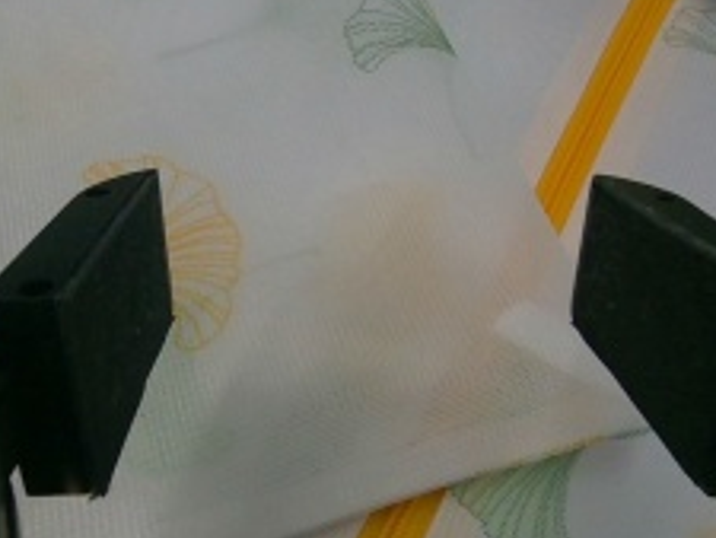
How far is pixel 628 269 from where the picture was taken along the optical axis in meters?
0.096

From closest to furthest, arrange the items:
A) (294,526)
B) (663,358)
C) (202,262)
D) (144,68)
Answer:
(663,358) < (294,526) < (202,262) < (144,68)

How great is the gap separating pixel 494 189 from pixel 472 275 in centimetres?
2.4

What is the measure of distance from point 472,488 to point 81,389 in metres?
0.085

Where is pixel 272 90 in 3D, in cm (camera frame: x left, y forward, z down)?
(2.2, 17.7, -4.6)

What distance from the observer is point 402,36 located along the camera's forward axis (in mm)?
188

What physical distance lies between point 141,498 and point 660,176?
0.139m

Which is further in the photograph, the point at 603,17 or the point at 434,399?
the point at 603,17

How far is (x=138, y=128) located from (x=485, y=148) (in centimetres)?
8.7

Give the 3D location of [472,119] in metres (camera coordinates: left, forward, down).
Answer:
(-0.029, 0.176, -0.038)

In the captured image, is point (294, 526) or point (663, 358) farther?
point (294, 526)

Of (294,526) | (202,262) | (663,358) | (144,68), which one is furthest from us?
(144,68)

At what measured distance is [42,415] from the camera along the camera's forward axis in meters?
0.074

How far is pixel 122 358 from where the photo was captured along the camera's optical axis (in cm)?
8.7

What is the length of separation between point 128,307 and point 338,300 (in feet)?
0.217

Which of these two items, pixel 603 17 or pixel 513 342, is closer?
pixel 513 342

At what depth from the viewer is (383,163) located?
0.551ft

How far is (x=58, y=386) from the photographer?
73 millimetres

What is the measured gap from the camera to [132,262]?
90mm

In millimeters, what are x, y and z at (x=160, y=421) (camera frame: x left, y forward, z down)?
(39, 135, 30)

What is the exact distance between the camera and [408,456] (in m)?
0.136

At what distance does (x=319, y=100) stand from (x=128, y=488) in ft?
0.335

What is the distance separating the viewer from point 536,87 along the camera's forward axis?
0.182m
